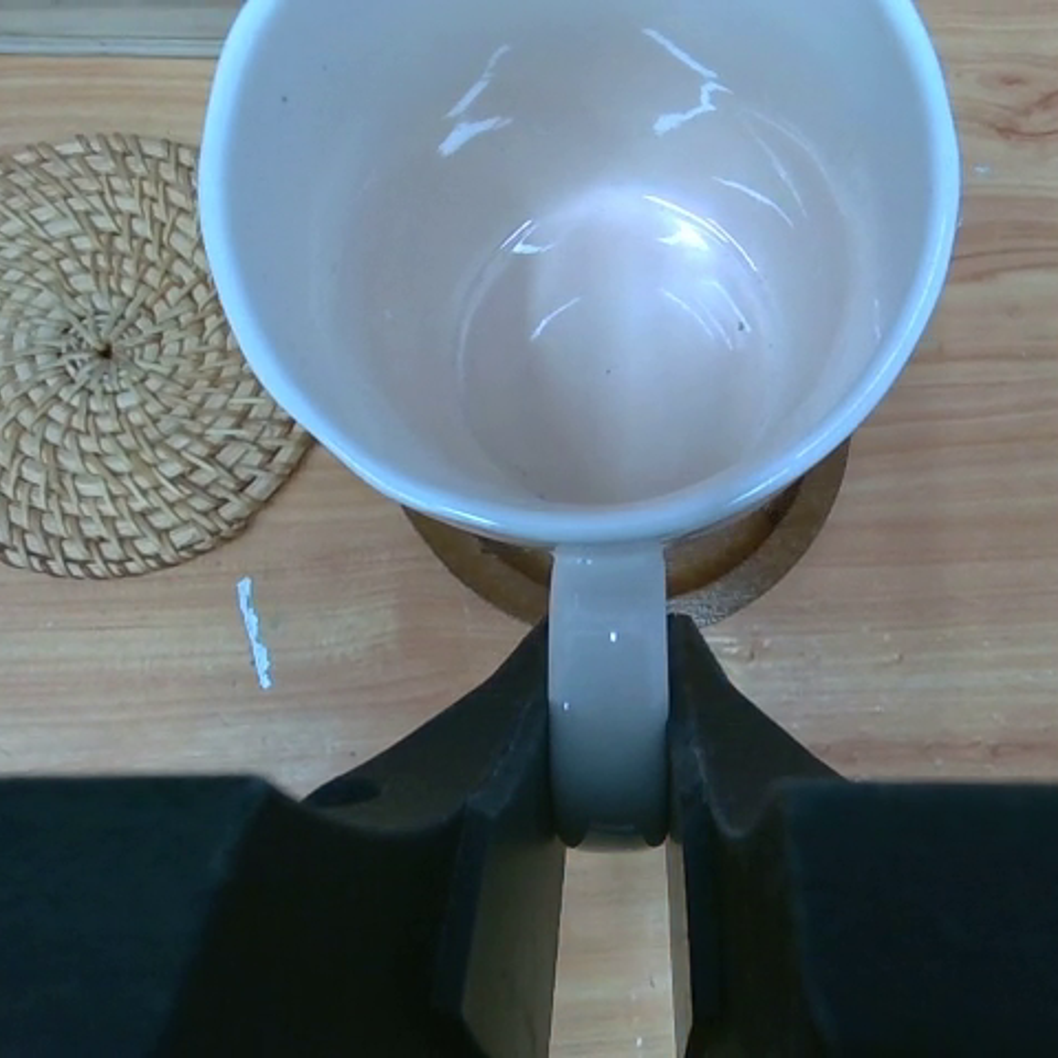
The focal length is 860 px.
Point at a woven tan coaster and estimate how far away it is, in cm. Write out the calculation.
Pixel: (122, 439)
Opposite edges: (133, 137), (133, 574)
Span in pixels = 574 − 137 = 437 px
Real span ≈ 10.6 cm
Distance = focal length × real span / span in pixels = 860 × 10.6 / 437 = 20.9 cm
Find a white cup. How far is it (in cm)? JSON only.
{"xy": [578, 265], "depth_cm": 15.4}
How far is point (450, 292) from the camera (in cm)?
14.6
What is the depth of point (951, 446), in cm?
21.6
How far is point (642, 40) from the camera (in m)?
0.125
